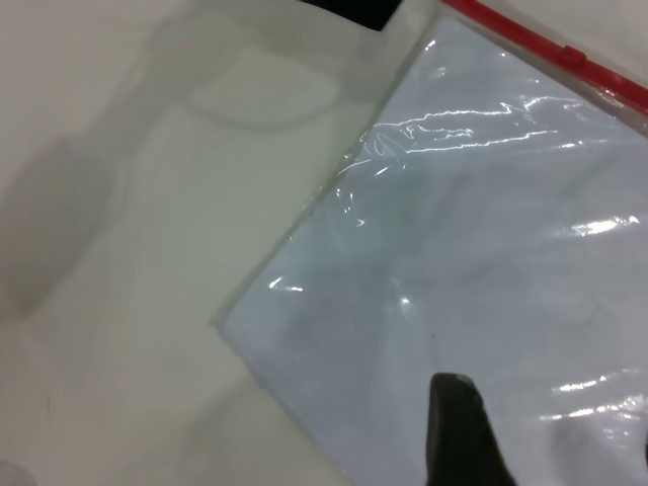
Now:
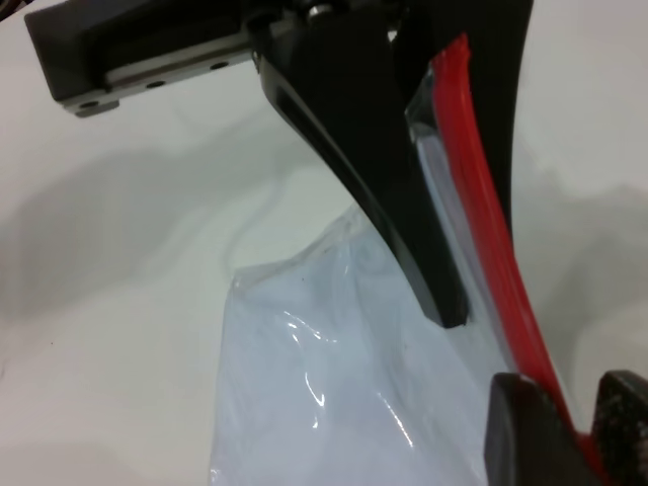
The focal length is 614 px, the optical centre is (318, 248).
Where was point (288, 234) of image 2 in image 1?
[248, 177]
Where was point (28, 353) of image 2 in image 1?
[66, 371]
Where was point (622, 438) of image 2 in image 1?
on the gripper
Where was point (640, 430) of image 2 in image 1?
on the gripper
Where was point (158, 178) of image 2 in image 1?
[113, 182]
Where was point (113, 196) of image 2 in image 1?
[79, 213]
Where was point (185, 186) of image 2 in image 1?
[141, 178]
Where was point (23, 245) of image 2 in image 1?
[15, 288]
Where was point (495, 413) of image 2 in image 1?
on the gripper
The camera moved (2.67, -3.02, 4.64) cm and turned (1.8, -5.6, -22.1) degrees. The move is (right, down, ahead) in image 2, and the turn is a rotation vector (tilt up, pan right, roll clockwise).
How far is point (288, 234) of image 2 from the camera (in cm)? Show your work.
Match in image 1: (248, 177)
Lens distortion: small
Corrected for the turn = (248, 177) rotated by (-1.8, 5.6, 22.1) degrees = (335, 187)
Shift in x = 335 - 288 = 47 px
Pixels from centre = 335 - 318 = 17 px
Depth = (focal length * move right - pixels from centre * move ahead) / shift = (614 * 2.67 - 17 * 4.64) / 47 = (1639.38 - 78.88) / 47 = 1560.5 / 47 = 33.2 cm
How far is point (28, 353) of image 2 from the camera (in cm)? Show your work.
Match in image 1: (66, 371)
Lens distortion: small
Corrected for the turn = (66, 371) rotated by (-1.8, 5.6, 22.1) degrees = (101, 296)
Shift in x = 101 - 28 = 73 px
Pixels from centre = 101 - 318 = -217 px
Depth = (focal length * move right - pixels from centre * move ahead) / shift = (614 * 2.67 - (-217) * 4.64) / 73 = (1639.38 - (-1006.88)) / 73 = 2646.26 / 73 = 36.3 cm
